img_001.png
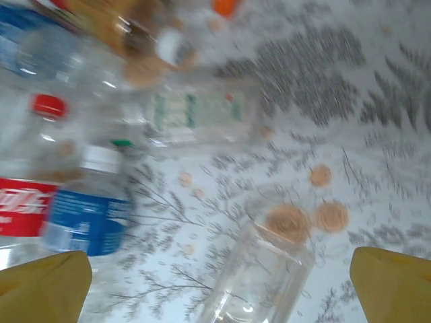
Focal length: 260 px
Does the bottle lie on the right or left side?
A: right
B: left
B
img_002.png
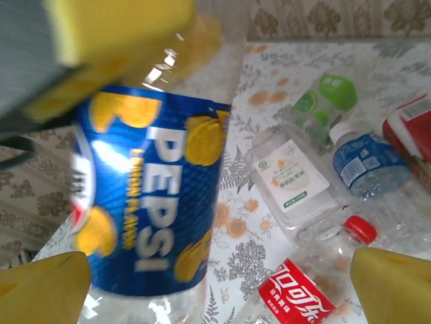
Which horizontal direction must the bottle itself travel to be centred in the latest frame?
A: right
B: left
B
